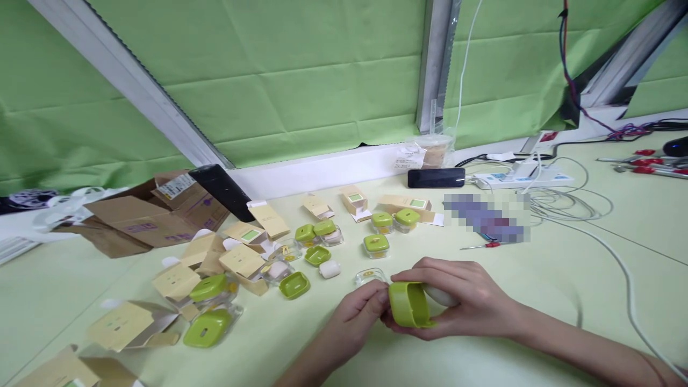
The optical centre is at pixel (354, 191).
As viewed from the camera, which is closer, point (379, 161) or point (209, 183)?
point (209, 183)

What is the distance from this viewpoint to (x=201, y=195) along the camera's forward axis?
483mm

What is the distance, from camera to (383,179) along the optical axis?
2.066ft

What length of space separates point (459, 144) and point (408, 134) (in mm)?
186

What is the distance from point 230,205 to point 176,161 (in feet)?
1.186

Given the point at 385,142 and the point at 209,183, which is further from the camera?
the point at 385,142

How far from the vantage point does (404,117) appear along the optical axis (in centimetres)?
62.1

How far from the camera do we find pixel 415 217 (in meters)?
0.365

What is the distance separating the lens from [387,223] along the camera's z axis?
1.223 feet

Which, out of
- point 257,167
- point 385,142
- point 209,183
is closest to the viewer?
point 209,183

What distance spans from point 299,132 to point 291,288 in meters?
0.571

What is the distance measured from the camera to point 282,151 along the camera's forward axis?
2.065 feet

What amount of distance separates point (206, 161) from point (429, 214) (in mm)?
685

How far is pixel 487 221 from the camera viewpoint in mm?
396

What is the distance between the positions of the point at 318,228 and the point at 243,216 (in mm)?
272

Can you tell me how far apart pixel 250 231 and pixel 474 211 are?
21.02 inches

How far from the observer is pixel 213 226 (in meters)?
0.492

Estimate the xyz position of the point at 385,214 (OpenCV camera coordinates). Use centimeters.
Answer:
(7.0, 6.9, 38.3)

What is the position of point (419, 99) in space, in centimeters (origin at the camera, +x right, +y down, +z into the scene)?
(21.6, -40.0, 56.2)

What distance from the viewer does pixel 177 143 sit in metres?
0.500

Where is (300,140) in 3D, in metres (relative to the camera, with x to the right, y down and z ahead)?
(-0.186, -0.241, 0.607)

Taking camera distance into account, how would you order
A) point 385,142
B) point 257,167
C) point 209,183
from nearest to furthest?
1. point 209,183
2. point 257,167
3. point 385,142
